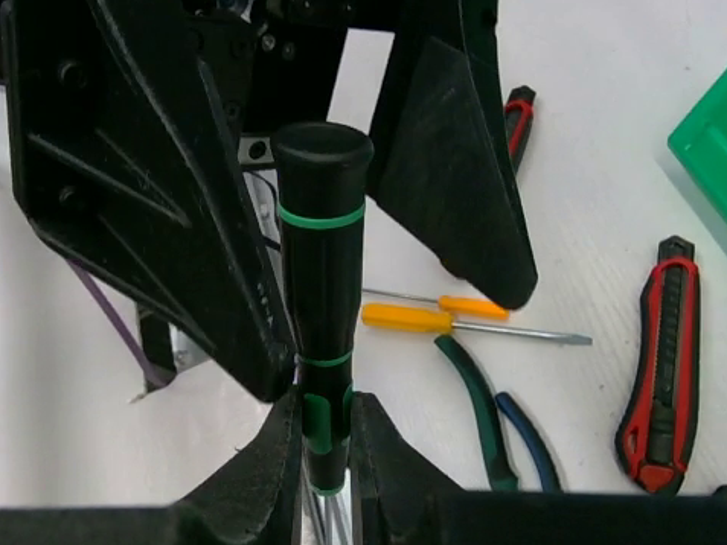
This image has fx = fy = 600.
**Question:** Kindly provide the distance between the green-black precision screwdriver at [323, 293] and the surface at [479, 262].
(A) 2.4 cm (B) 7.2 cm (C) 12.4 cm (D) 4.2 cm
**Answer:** (B)

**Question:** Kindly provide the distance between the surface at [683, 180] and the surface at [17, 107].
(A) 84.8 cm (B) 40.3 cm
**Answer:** (B)

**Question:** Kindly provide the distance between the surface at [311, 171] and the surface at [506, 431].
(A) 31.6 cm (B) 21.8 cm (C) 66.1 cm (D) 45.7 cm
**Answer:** (A)

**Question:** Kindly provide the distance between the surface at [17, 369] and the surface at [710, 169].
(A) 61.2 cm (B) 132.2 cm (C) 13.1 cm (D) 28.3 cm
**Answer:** (A)

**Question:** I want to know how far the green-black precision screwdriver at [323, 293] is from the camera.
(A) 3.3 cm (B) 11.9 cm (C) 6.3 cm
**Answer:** (B)

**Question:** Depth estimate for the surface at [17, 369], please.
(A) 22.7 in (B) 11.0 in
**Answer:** (A)

